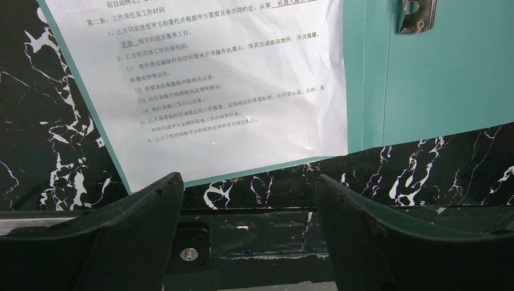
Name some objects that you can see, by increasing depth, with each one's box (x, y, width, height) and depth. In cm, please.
white printed paper: [44, 0, 303, 192]; 21.5 cm
teal folder: [342, 0, 172, 153]; 23.8 cm

